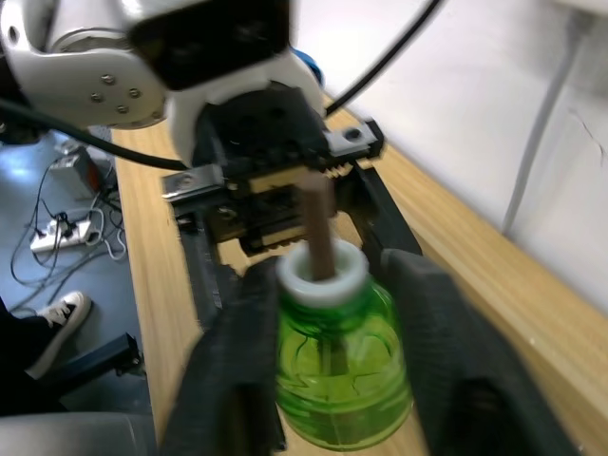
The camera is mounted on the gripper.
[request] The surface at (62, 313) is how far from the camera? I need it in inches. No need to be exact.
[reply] That's 41 inches.
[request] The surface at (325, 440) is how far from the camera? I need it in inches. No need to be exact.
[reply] That's 4 inches.
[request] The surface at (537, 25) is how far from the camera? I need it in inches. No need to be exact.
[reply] That's 9 inches.
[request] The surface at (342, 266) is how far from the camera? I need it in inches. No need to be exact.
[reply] That's 4 inches.
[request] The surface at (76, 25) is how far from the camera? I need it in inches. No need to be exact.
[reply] That's 6 inches.
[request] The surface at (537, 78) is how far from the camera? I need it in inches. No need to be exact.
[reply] That's 10 inches.
